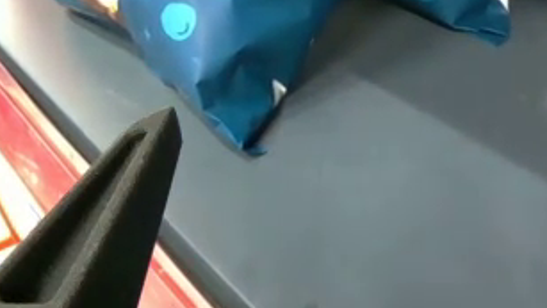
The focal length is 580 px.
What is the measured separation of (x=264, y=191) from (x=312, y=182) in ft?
0.071

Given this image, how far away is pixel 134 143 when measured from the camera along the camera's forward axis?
11.4 cm

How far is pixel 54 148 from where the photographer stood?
290mm

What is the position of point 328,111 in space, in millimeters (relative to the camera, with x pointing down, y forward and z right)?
(-22, 301, 29)

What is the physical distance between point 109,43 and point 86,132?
97mm

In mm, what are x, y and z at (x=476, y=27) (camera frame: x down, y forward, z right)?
(-81, 356, 129)

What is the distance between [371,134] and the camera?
0.931ft

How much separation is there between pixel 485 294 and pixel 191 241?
0.385 feet

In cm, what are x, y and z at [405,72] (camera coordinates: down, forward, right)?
(-4.6, 31.9, 7.4)

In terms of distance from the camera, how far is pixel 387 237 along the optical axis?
0.235 m

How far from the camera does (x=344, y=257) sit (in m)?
0.230

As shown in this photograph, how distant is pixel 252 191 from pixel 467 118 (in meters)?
0.113

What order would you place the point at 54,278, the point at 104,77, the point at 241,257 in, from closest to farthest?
the point at 54,278
the point at 241,257
the point at 104,77

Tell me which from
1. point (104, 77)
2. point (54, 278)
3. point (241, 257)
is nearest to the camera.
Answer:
point (54, 278)

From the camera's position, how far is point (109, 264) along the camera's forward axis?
0.303ft

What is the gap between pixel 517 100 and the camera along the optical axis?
0.288m

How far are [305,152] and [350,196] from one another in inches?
1.42

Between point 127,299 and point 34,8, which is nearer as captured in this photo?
point 127,299

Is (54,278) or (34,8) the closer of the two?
(54,278)

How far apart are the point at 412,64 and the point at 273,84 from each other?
0.081 meters

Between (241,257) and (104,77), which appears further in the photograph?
(104,77)

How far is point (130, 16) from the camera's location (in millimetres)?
300

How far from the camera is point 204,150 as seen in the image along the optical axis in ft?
0.943
